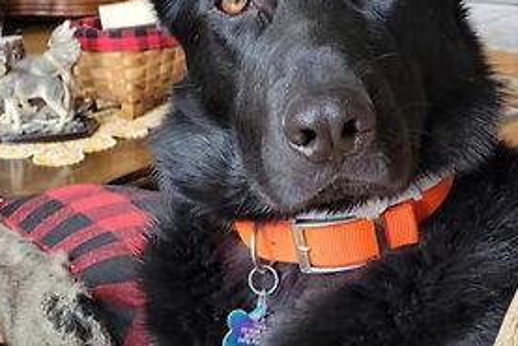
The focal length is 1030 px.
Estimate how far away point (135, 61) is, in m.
2.441
